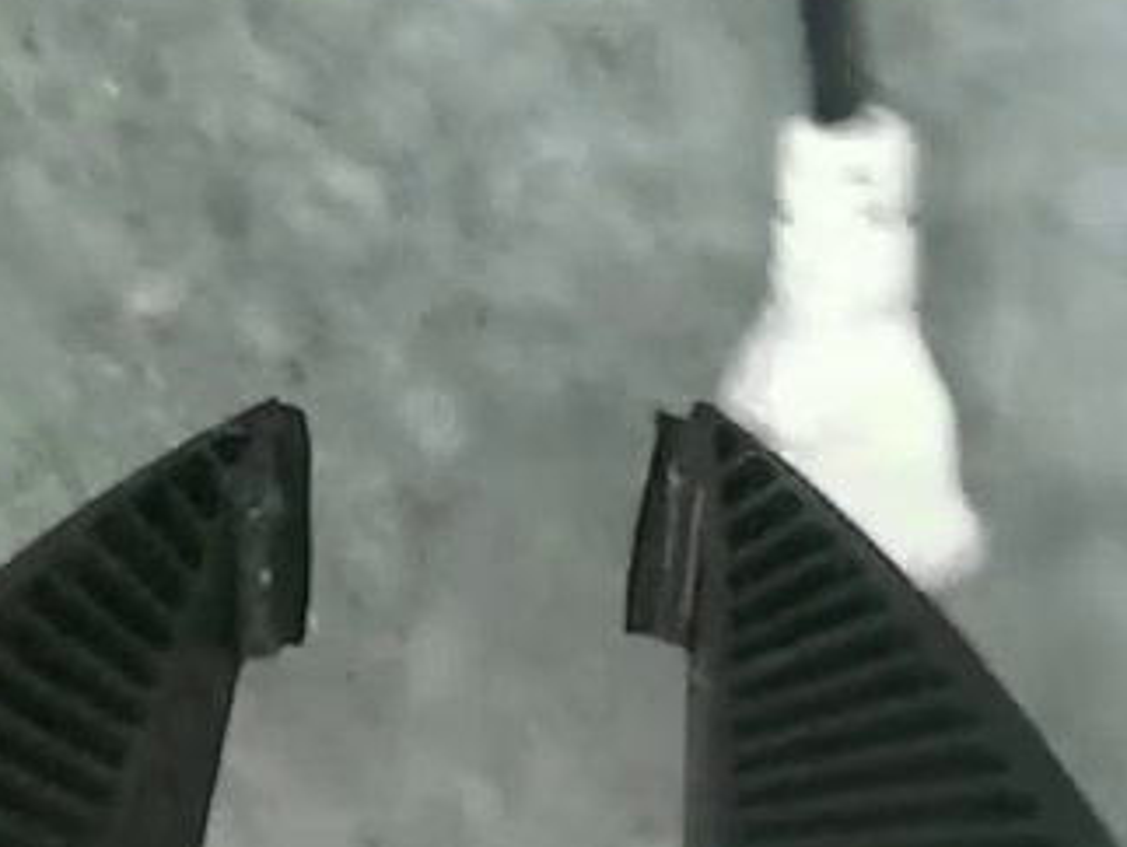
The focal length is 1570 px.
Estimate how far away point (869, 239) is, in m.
0.131
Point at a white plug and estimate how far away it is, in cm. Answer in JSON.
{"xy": [834, 383], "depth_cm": 13.6}
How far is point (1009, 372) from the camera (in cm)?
13.4
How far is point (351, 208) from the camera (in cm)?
14.2
